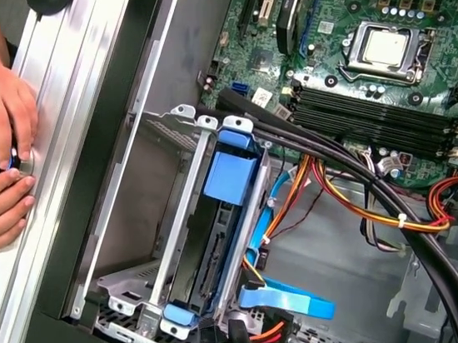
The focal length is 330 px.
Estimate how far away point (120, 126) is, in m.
0.190
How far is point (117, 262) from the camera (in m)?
0.262
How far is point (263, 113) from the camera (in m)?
0.254
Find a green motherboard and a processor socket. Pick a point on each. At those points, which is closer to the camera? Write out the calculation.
Green motherboard: at (247, 57), depth ~ 33.4 cm
Processor socket: at (379, 51), depth ~ 29.9 cm
Comparison: 29.9 < 33.4
Closer: processor socket
